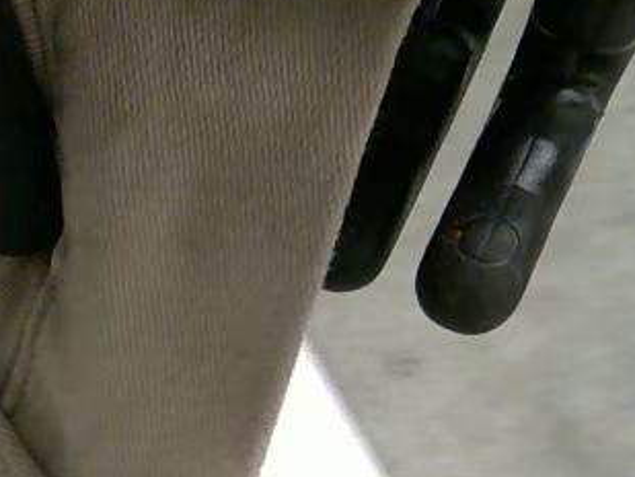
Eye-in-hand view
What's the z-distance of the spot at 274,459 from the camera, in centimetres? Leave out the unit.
59.8

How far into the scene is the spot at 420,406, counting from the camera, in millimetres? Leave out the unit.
714

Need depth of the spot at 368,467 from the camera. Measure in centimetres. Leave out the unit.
71.4

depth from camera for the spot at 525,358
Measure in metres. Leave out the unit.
0.676

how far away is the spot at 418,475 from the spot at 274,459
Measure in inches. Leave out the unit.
6.7

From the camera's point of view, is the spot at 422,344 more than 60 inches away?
No.

